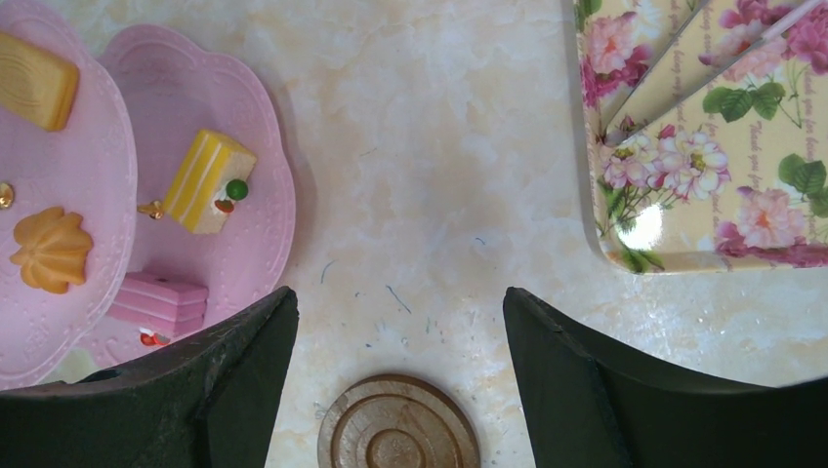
Query: If this photo were flipped upside down, would the yellow cake block at (38, 77) appear below the yellow snack at (53, 239)?
Result: yes
Query: To line up the gripper with the yellow snack at (53, 239), which way, right or left, should the yellow snack at (53, 239) be moved in the camera's view?
Result: right
